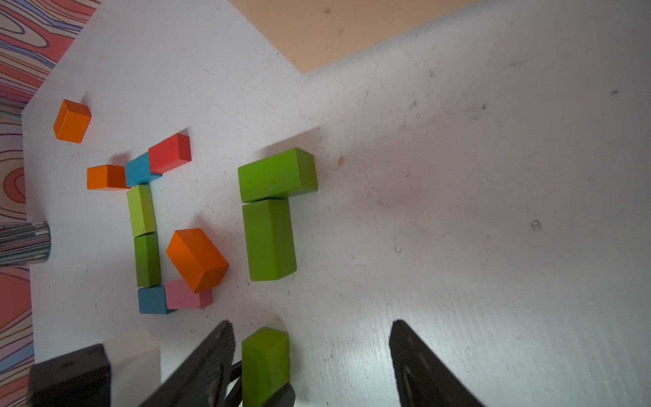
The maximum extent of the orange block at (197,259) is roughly 68 mm.
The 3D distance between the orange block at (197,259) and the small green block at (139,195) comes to 149 mm.
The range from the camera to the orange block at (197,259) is 226 mm.
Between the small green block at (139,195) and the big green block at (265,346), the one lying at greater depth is the small green block.
